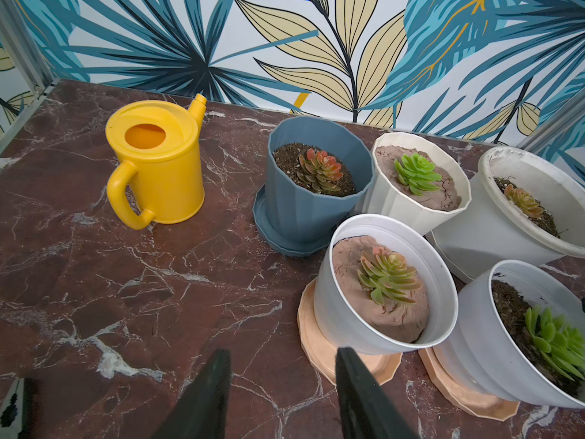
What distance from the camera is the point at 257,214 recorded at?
1.221 feet

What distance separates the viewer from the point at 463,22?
482mm

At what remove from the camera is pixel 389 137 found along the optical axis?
0.365 metres

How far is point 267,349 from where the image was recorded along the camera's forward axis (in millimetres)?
290

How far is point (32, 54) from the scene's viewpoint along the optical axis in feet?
1.380

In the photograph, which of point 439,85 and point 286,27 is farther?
point 439,85

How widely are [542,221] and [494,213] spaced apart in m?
0.117

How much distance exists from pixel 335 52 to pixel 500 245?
42.4 cm

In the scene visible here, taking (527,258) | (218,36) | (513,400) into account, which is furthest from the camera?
(218,36)

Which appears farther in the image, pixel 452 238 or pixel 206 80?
pixel 206 80

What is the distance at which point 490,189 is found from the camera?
32.2 cm

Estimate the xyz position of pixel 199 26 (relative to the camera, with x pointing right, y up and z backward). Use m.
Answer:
(-0.167, 0.325, -0.434)

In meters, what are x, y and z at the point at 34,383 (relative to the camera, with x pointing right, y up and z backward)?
(-0.247, -0.147, -0.225)

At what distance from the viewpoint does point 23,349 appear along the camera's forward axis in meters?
0.235

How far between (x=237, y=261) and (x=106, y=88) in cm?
42.3

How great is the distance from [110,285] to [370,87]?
59.5cm

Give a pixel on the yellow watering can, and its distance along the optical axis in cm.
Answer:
[155, 171], 26.6 cm

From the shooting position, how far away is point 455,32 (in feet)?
1.621
